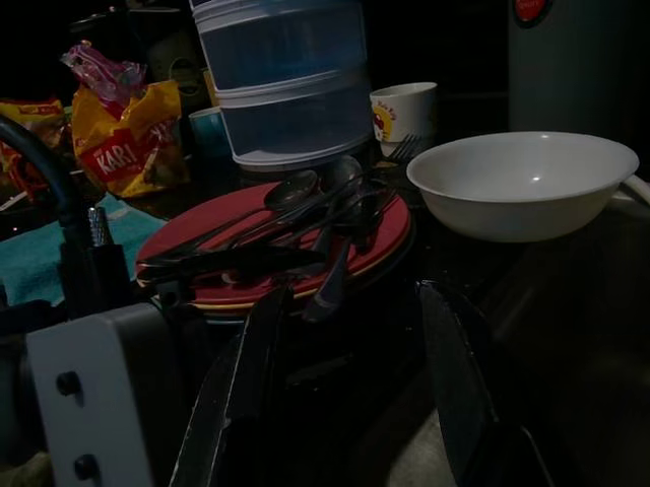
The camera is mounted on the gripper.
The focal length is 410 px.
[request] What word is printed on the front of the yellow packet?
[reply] KARI, in white on red
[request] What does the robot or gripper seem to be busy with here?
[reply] It seems to be handling or tidying dishes and cutlery on a dark surface.
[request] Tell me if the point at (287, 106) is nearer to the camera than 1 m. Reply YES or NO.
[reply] YES.
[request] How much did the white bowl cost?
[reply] I can't tell the bowl's price from a photo.
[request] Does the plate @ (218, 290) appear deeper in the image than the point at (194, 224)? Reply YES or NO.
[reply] NO.
